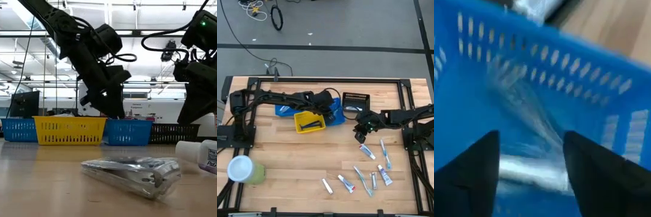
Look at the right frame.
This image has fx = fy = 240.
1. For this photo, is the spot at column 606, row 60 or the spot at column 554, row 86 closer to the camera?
spot at column 606, row 60
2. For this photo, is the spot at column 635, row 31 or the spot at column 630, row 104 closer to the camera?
spot at column 630, row 104
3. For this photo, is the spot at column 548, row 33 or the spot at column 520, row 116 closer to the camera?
spot at column 548, row 33
